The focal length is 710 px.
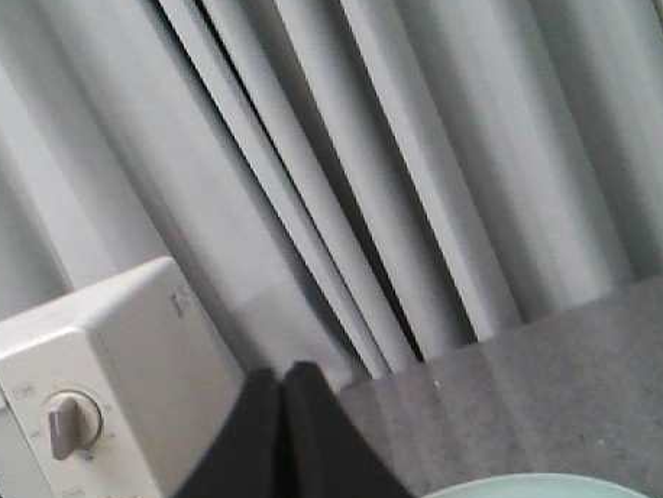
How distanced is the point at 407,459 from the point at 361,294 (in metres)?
0.213

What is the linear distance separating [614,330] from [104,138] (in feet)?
1.708

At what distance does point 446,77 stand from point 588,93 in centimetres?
13.7

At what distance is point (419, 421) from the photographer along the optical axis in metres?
0.605

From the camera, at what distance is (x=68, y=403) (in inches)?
16.27

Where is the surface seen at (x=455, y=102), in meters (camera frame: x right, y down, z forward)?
(0.124, -0.147, 0.715)

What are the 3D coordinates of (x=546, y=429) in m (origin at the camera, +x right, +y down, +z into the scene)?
(0.150, 0.126, 0.516)

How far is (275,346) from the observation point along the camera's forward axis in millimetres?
769

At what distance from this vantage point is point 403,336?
0.743 metres

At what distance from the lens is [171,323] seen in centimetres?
53.7

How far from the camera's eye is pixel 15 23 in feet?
2.263

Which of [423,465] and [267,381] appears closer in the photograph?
[267,381]

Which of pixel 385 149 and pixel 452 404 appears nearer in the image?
pixel 452 404

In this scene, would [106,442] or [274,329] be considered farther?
[274,329]

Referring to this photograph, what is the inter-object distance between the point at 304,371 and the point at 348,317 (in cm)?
63.2

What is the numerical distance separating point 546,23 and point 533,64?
47 mm

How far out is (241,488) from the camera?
0.078 meters

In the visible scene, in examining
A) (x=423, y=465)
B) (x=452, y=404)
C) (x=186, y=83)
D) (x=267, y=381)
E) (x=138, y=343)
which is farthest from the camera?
(x=186, y=83)

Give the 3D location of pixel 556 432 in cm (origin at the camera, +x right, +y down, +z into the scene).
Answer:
(15.5, 12.6, 50.9)

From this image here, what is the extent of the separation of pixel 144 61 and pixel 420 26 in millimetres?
277

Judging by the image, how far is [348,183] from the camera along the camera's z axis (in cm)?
72.7

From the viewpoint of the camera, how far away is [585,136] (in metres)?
0.722

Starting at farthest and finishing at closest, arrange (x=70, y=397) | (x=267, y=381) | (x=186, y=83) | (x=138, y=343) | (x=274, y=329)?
(x=274, y=329) → (x=186, y=83) → (x=138, y=343) → (x=70, y=397) → (x=267, y=381)
